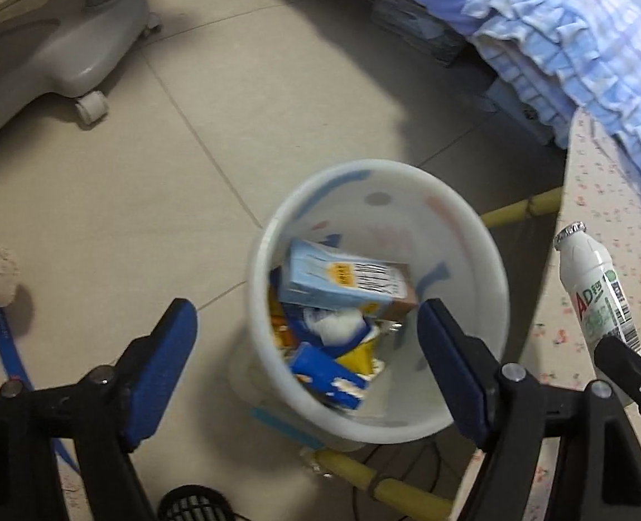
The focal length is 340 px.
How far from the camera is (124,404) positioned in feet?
0.217

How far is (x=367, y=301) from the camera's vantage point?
284 millimetres

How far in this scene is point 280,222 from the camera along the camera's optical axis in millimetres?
192

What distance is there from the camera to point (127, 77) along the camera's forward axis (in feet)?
1.816

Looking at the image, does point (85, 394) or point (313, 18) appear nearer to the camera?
point (85, 394)

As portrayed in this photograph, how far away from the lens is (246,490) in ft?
1.296

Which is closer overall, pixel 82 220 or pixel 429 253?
pixel 429 253

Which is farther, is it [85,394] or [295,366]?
[295,366]

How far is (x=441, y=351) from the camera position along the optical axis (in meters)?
0.095

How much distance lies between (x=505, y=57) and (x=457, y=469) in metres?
0.699

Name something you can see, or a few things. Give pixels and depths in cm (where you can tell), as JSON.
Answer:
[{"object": "white trash bin", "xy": [493, 288], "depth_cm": 23.3}, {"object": "tiled floor", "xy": [186, 99], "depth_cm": 56.8}, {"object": "light blue carton", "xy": [343, 279], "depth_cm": 28.2}, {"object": "white bottle", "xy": [594, 286], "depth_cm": 14.4}, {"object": "folded checked blanket", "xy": [615, 71]}]

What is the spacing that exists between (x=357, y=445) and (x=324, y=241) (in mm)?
231

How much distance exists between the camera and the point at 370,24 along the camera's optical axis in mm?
777

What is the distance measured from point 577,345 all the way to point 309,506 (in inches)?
15.91

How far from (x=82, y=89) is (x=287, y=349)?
1.851ft

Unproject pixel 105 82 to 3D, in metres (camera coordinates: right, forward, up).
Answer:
(-0.448, 0.537, 0.355)

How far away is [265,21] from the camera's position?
69.3 centimetres

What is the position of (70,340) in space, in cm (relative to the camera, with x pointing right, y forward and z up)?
(-36.2, 39.6, -13.1)
